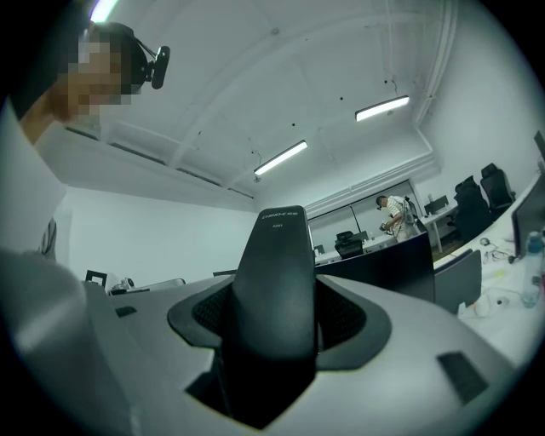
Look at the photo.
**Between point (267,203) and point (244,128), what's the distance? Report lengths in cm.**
249 cm or so.

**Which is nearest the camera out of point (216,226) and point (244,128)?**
Point (244,128), by the look of it.

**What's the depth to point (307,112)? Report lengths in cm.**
The camera is 209 cm from point (307,112).

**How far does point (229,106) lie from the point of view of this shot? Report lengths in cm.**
Around 170 cm.

